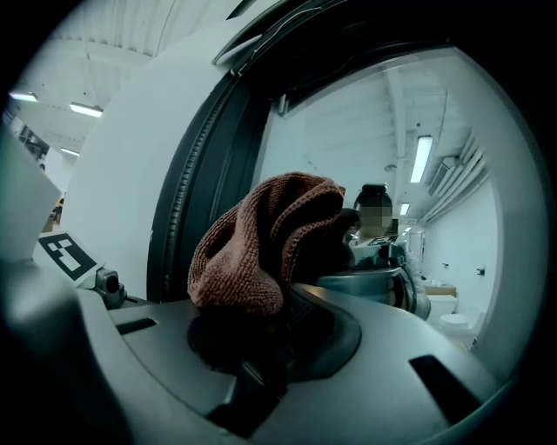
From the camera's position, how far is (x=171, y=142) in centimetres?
25.0

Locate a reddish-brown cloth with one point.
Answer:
[260,249]

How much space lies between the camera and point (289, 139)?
54.6 cm

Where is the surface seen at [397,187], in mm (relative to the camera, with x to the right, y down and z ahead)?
(2671, -758, 2350)

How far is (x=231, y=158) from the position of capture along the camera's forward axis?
33.3 cm

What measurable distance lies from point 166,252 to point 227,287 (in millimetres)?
277

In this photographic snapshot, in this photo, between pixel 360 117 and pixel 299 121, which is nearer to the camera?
pixel 299 121

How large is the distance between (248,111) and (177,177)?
1.030ft

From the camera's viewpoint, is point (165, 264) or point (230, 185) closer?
point (165, 264)

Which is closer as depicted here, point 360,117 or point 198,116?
point 198,116

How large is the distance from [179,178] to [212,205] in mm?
101

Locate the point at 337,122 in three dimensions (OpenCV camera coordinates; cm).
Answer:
(79.0, -134.7, 146.6)

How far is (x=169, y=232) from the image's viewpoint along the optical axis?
0.780ft

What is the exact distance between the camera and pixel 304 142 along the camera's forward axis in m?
0.652

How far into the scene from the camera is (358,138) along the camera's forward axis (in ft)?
5.296

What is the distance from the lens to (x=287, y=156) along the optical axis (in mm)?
530

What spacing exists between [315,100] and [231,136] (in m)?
0.380

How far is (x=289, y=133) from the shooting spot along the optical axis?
0.551 m
